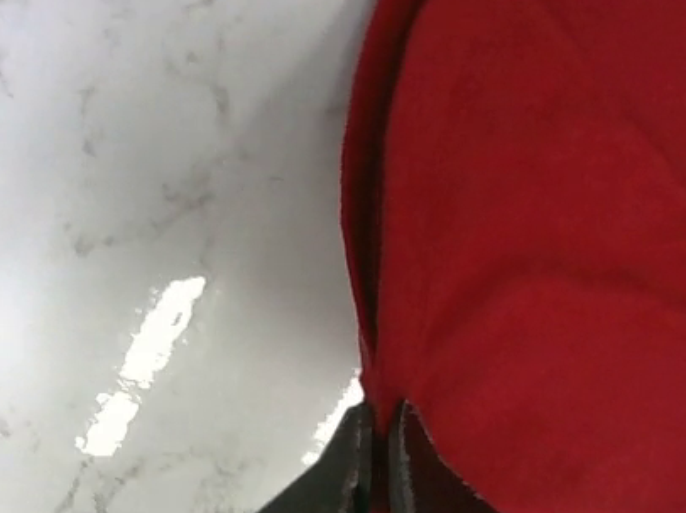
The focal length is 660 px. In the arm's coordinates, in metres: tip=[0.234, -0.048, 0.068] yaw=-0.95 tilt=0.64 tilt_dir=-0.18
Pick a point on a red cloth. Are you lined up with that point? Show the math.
Red cloth: at (632, 196)
Spot straight below the gripper: (291, 323)
Offset right in the picture ≈ 0.123 m
Offset up in the picture ≈ 0.025 m
Picture right, in the arm's axes = (cos(yaw), sin(yaw)) = (cos(-0.95), sin(-0.95)) = (0.582, -0.813)
Picture up, in the arm's axes = (-sin(yaw), cos(yaw)) = (0.813, 0.582)
Move = offset right · picture right + offset up · picture up = 0.123 · (0.582, -0.813) + 0.025 · (0.813, 0.582) = (0.092, -0.085) m
Goal = tip + move = (0.234, -0.048) + (0.092, -0.085) = (0.326, -0.133) m
Distance to move = √(0.092² + (-0.085)²) = 0.125 m
Lined up (within 0.02 m)? 0.125 ≥ 0.02, so no
